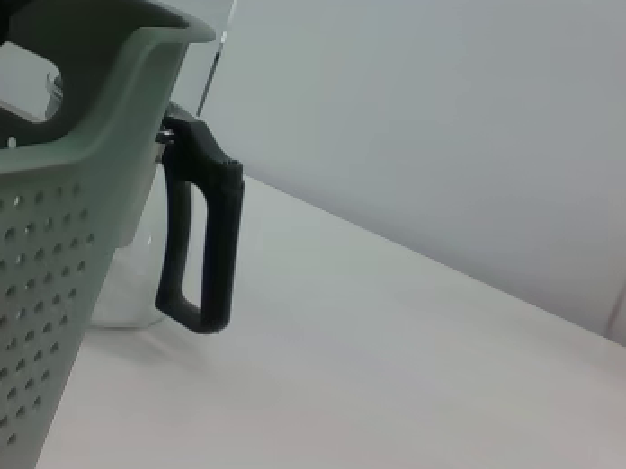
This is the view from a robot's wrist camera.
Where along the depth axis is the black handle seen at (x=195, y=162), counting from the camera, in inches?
approximately 22.0 inches

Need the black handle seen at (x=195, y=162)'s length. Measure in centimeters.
approximately 10.9 centimeters

